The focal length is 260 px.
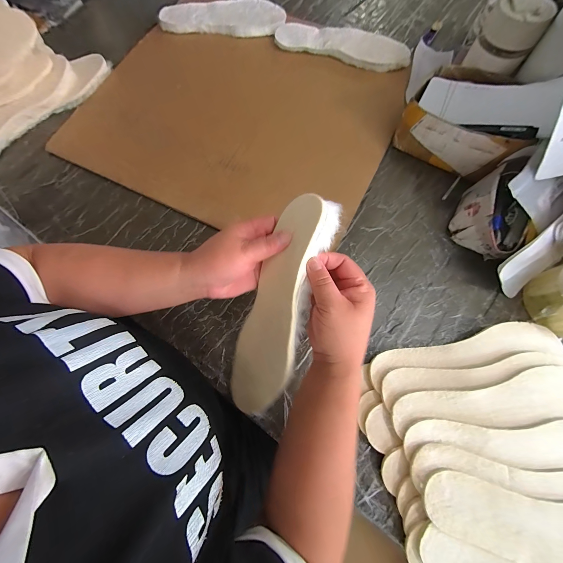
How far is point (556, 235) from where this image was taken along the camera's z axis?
0.37 metres

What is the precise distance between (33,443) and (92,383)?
0.05m

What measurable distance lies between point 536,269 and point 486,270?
5.7cm

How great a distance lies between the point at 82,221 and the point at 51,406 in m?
0.40

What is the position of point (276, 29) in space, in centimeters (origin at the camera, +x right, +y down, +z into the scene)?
(-1.3, -54.2, 58.6)

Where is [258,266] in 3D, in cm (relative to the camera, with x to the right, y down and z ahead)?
(-2.8, -1.7, 31.0)

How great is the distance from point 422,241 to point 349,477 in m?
0.37

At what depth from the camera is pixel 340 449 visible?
0.24 m

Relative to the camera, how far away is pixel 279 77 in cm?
54.6

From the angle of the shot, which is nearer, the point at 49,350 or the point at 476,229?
the point at 49,350

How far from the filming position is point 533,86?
0.43m

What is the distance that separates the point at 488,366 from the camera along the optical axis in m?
0.36

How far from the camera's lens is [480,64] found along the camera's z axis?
0.45m

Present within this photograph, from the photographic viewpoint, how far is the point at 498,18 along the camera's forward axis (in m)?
0.41

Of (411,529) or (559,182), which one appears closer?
(411,529)

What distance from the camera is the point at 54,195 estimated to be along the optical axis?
0.48m

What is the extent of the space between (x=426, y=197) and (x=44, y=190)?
2.308 feet

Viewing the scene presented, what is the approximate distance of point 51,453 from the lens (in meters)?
0.17

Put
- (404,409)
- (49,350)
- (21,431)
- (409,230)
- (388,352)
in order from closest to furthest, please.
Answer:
1. (21,431)
2. (49,350)
3. (404,409)
4. (388,352)
5. (409,230)

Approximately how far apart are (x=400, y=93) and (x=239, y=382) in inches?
24.77

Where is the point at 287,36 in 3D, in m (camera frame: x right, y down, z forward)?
(0.011, -0.520, 0.578)

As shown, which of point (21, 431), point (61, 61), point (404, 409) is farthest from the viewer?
point (61, 61)

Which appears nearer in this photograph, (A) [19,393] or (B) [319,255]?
(A) [19,393]
